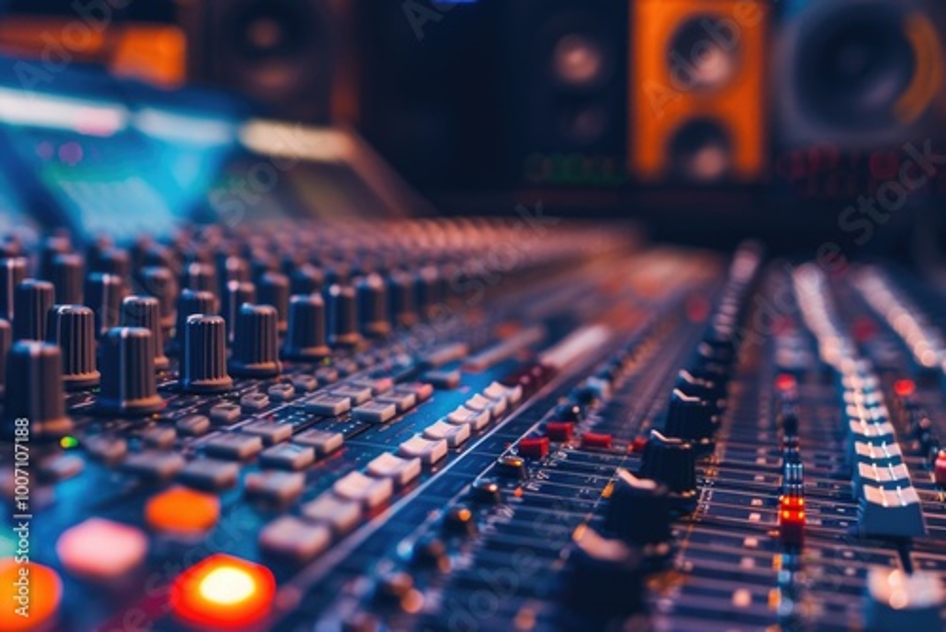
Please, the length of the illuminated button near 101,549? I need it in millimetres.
12 millimeters
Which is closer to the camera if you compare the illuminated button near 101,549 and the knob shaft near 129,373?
the illuminated button
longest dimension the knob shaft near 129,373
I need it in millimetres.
15 millimeters
